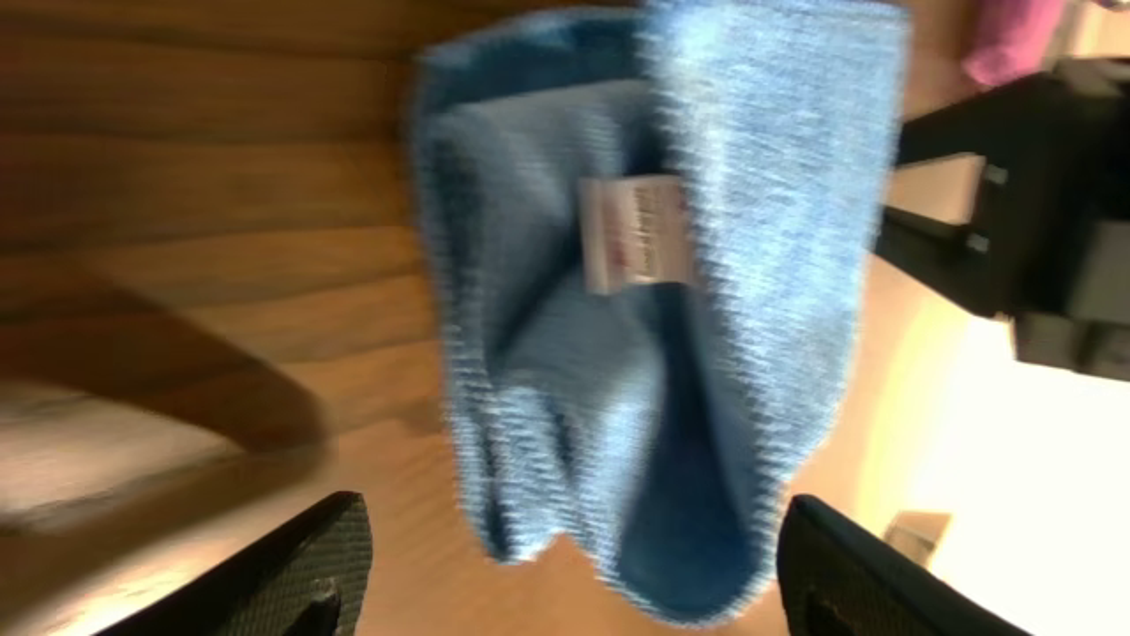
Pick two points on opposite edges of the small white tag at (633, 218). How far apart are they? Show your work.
Physical span ≈ 1.8 cm
Edges: (630, 180), (640, 283)
Span in pixels = √((640 - 630)² + (283 - 180)²) = 103 px
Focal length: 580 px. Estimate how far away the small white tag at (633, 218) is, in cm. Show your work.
Distance from the camera = focal length · physical span / span in pixels = 580 · 1.8 / 103 = 10.1 cm
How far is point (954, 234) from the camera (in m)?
0.195
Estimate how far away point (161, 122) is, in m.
0.073
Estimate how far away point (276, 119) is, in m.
0.083
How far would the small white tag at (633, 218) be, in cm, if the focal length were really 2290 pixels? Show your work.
Distance from the camera = focal length · physical span / span in pixels = 2290 · 1.8 / 103 = 40.0 cm
